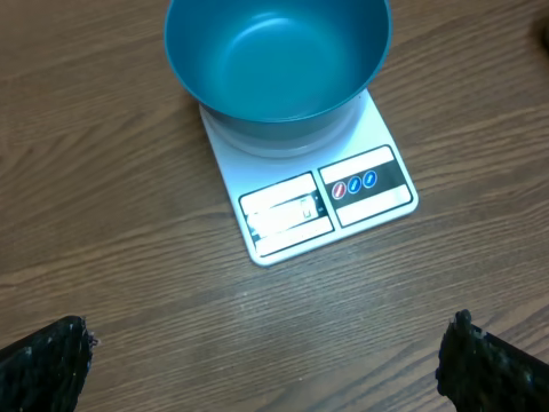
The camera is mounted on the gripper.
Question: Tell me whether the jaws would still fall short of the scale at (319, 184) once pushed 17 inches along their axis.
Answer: no

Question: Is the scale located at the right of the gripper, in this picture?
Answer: yes

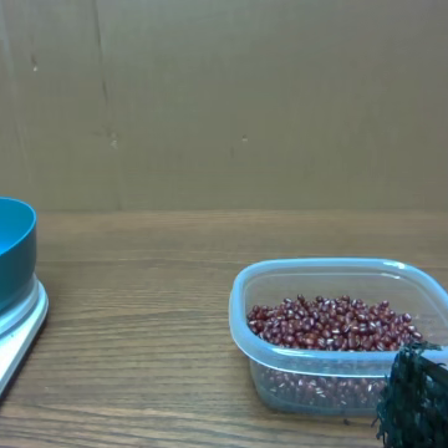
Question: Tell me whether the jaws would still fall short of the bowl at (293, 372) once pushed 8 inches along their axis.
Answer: no

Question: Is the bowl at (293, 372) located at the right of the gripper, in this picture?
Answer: yes

